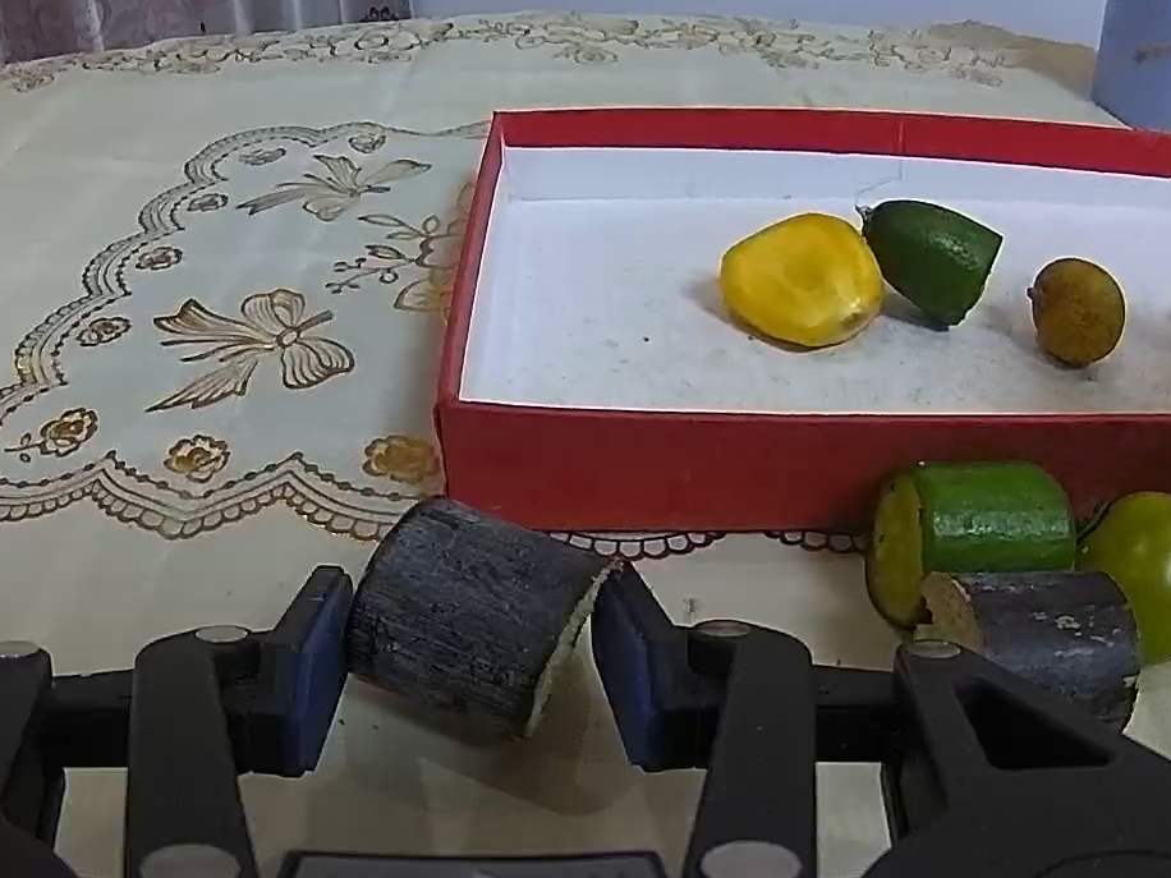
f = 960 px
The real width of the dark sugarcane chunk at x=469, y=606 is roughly 3.2 cm.
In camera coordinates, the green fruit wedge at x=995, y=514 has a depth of 16.0 cm.
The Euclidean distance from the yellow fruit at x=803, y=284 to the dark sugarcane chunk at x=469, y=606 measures 16.0 cm.
